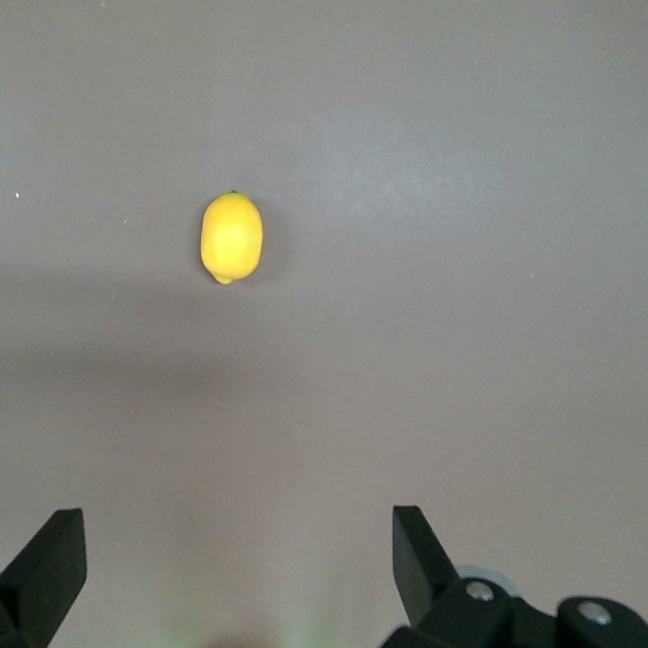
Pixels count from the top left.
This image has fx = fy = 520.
What is the fingertip distance to the lemon? Roughly is fine.
Answer:
0.37 metres
